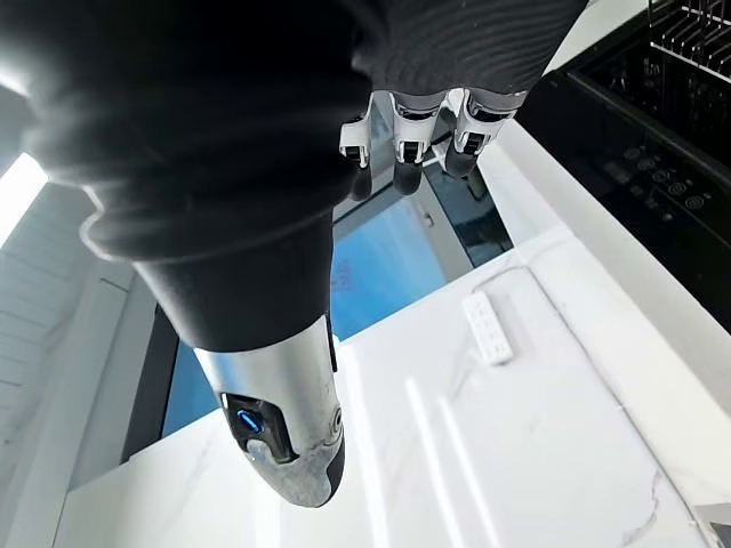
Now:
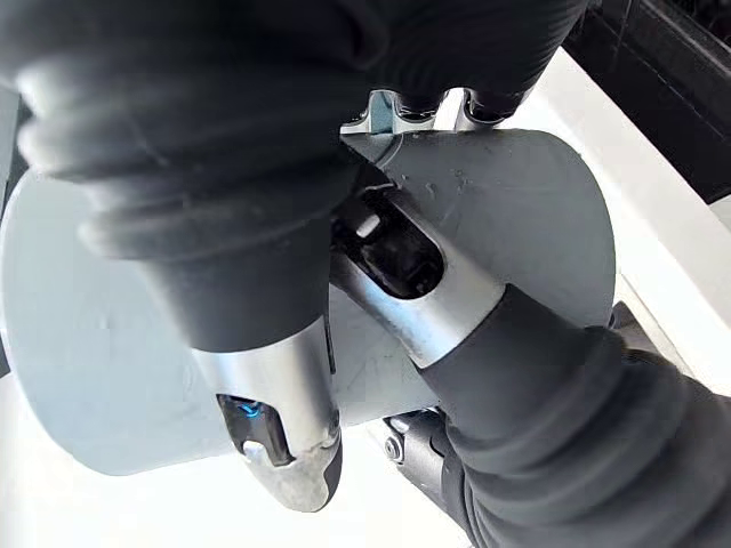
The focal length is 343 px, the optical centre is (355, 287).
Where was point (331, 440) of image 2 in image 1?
on the gripper
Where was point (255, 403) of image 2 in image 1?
moved
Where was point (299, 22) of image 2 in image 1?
on the gripper
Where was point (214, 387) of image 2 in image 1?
on the gripper
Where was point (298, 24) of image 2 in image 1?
on the gripper
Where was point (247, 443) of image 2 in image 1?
on the gripper
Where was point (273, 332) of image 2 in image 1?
on the gripper
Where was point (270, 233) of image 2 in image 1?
on the gripper
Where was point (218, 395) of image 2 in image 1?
on the gripper
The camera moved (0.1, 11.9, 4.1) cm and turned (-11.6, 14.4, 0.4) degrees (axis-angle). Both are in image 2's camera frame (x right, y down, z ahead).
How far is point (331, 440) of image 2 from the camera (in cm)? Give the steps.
Match in image 1: it moves with the camera, so can't triangulate
Depth by eye ~ 8.0 cm
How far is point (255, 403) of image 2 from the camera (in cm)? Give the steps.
Match in image 1: it moved, so can't triangulate
Depth by eye ~ 7.2 cm
